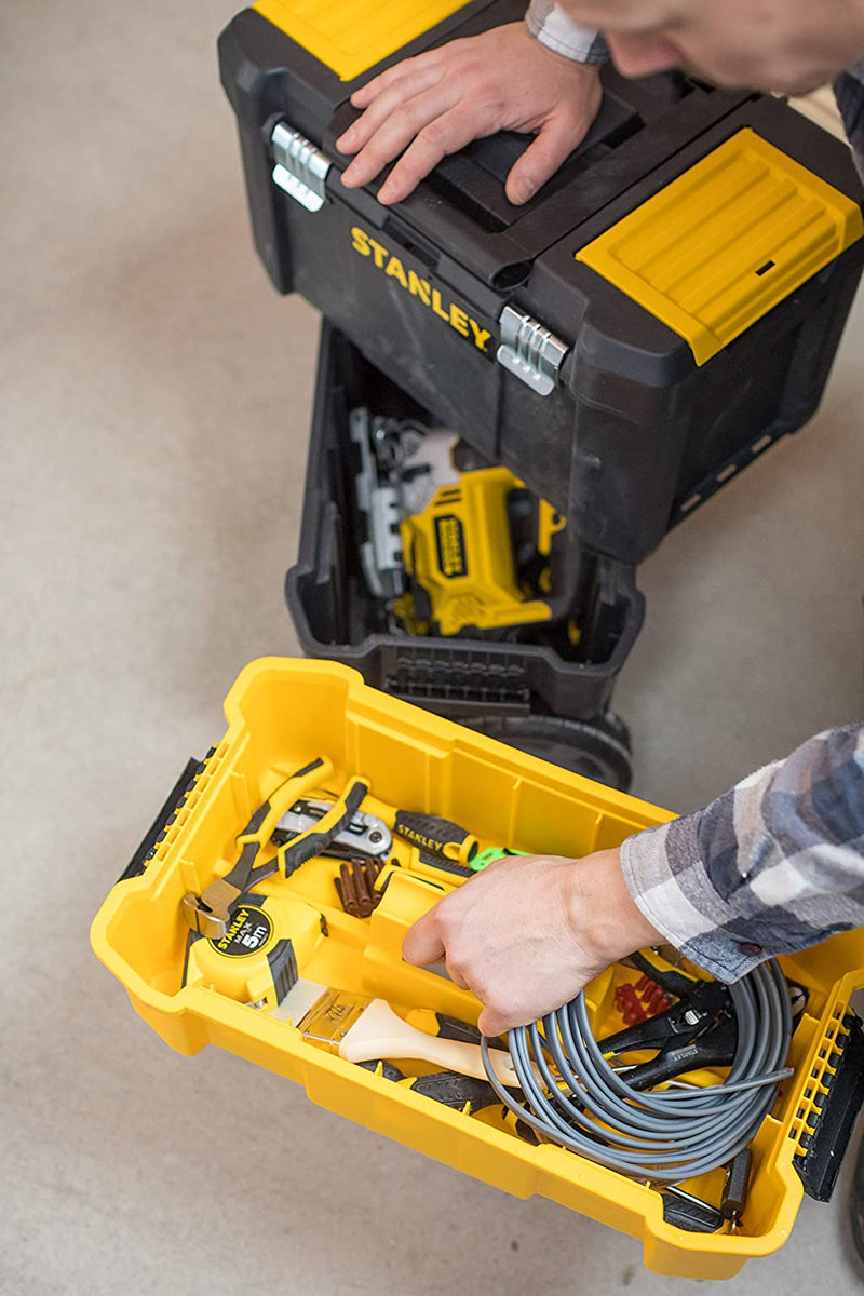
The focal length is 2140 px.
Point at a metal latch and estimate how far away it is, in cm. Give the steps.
Pixel: (299, 167)
Edges: (278, 122), (319, 210)
Size in pixels = sqrt((319 - 278)**2 + (210 - 122)**2) = 97 px
Actual size ~ 6.2 cm
Distance from the camera = focal length * actual size / size in pixels = 2140 * 6.2 / 97 = 136.8 cm
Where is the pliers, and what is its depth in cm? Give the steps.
Pixel: (679, 1029)
Edges: (621, 1069), (728, 994)
Size in pixels = sqrt((728 - 621)**2 + (1069 - 994)**2) = 131 px
Actual size ~ 7.6 cm
Distance from the camera = focal length * actual size / size in pixels = 2140 * 7.6 / 131 = 124.2 cm
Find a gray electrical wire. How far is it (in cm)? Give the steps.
Pixel: (649, 1115)
Edges: (507, 1104), (790, 1074)
Size in pixels = sqrt((790 - 507)**2 + (1104 - 1074)**2) = 285 px
Actual size ~ 15.9 cm
Distance from the camera = focal length * actual size / size in pixels = 2140 * 15.9 / 285 = 119.4 cm
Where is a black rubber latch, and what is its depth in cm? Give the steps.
Pixel: (162, 819)
Edges: (123, 881), (199, 760)
Size in pixels = sqrt((199 - 123)**2 + (881 - 760)**2) = 143 px
Actual size ~ 8.5 cm
Distance from the camera = focal length * actual size / size in pixels = 2140 * 8.5 / 143 = 127.2 cm
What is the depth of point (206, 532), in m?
1.686
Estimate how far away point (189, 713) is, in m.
1.600
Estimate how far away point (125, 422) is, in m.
1.738
